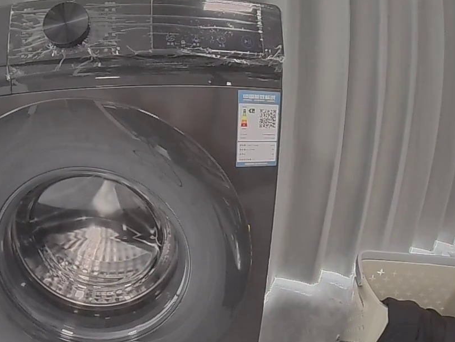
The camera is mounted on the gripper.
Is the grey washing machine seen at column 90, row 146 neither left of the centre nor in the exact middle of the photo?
No.
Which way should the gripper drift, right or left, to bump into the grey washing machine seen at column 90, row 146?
Left.
